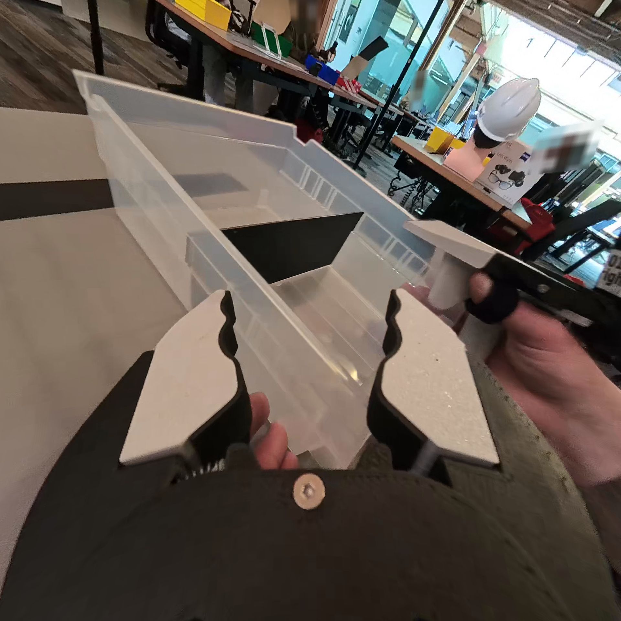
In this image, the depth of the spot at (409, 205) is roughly 313.9 centimetres.
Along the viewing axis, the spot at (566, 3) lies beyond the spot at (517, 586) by 402.7 centimetres.
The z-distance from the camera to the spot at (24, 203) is 21.3 centimetres.
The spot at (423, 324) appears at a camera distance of 9.8 centimetres.
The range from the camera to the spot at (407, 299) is 11.2 centimetres.
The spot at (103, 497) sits 5.1 centimetres from the camera.
